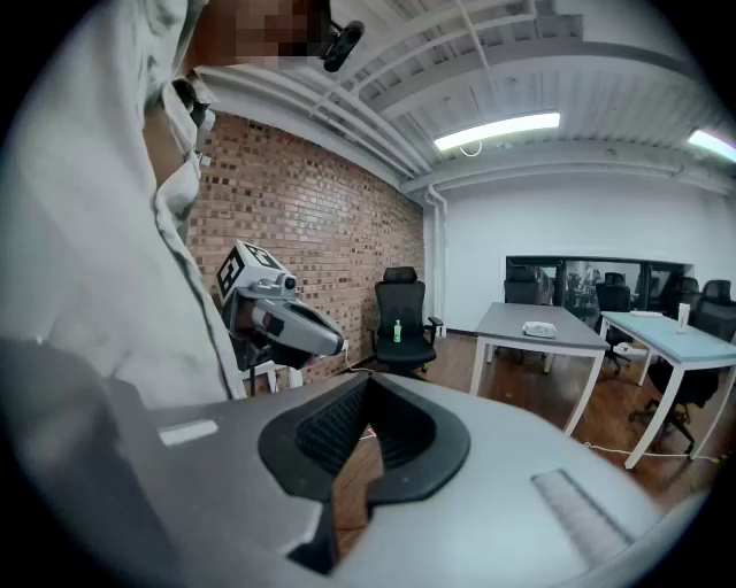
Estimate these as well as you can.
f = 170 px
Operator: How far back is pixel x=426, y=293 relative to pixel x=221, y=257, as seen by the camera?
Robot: approx. 6.9 ft
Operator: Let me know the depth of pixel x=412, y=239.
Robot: approx. 8.5 ft
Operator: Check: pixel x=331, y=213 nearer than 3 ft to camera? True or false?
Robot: false
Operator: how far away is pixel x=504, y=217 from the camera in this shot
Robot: approx. 6.7 ft
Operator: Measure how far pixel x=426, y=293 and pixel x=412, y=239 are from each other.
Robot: approx. 3.3 ft
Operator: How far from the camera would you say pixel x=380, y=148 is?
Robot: approx. 5.3 ft
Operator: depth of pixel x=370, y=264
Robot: approx. 6.2 ft
